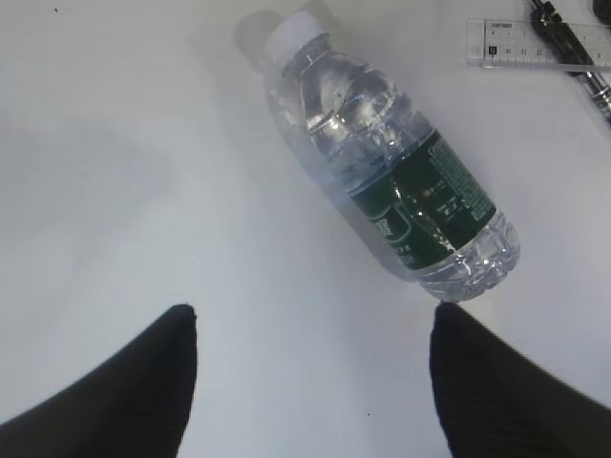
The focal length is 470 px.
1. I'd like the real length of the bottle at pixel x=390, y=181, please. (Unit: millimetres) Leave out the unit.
175
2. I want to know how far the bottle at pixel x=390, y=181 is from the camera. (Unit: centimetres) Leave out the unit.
24.0
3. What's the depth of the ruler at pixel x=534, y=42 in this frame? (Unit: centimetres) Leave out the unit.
29.6
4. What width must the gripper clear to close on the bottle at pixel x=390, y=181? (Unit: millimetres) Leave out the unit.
56
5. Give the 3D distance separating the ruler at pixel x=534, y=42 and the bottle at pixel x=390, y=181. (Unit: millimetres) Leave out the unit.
145
